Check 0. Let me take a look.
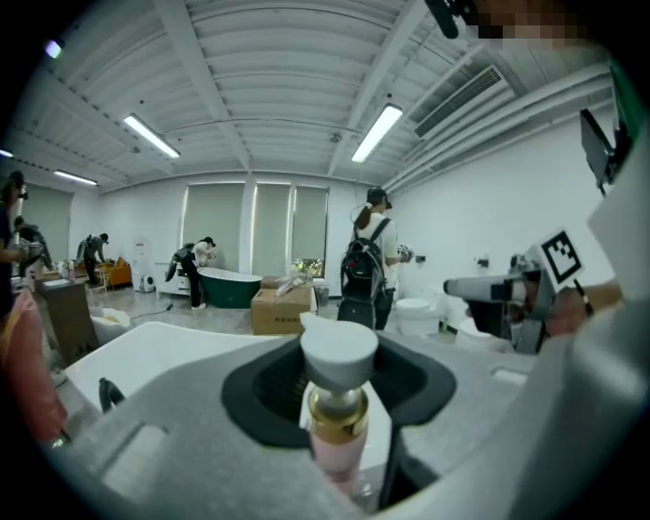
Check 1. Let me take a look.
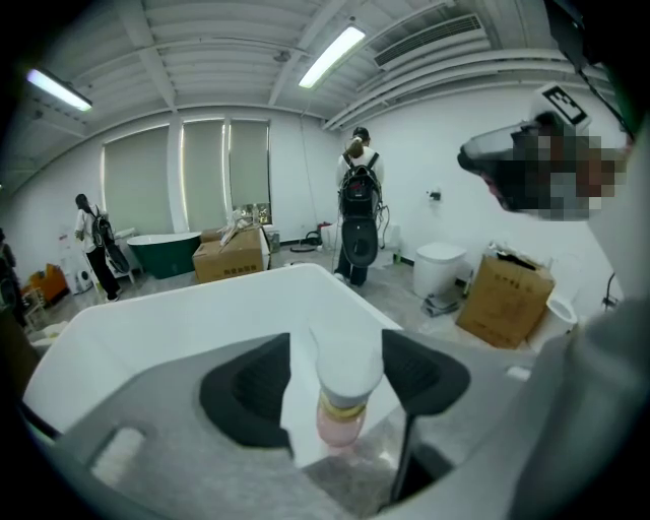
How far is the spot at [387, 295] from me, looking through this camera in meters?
1.58
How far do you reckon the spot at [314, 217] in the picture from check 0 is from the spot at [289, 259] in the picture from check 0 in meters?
1.09
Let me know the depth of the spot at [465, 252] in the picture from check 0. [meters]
1.77
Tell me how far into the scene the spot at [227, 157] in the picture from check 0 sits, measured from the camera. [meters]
2.42
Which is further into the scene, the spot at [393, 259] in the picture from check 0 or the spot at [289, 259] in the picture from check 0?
spot at [289, 259] in the picture from check 0
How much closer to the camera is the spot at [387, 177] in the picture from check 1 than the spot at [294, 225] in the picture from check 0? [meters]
0.90
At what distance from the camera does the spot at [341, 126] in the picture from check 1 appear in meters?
2.83
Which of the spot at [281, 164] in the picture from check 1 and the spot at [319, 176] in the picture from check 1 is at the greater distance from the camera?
spot at [319, 176] in the picture from check 1
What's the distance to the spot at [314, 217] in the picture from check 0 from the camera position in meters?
3.35
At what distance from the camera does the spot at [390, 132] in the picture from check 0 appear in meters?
1.86
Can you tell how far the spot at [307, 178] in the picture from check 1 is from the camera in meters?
3.00
